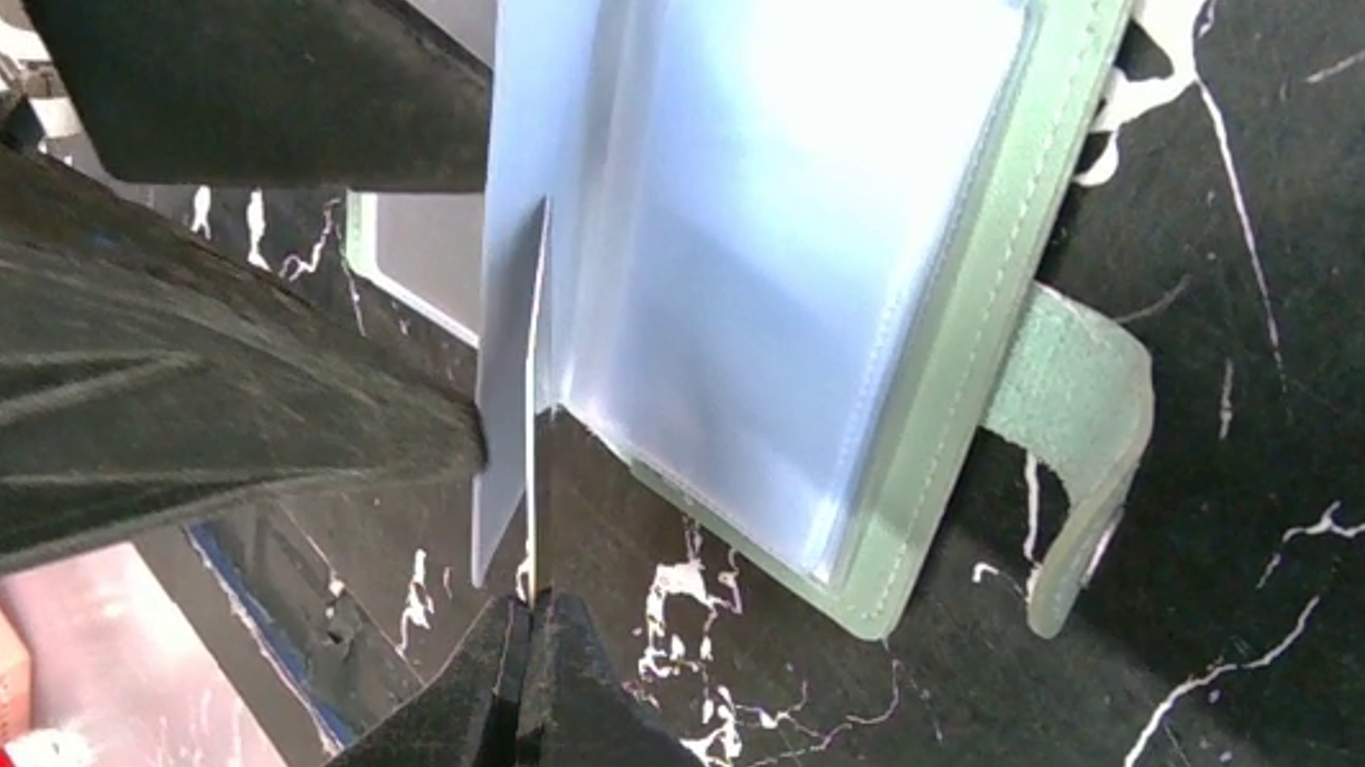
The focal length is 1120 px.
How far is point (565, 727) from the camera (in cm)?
9.3
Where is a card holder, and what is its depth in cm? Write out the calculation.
Position in the image: (809, 42)
Edge pixels: (486, 235), (1037, 256)
Span in pixels = √((1037 - 486)² + (256 - 235)²) = 551 px
Physical span ≈ 8.0 cm
Depth = focal length · physical span / span in pixels = 1120 · 8.0 / 551 = 16.3 cm
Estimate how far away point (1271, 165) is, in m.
0.123
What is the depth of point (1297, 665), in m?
0.137
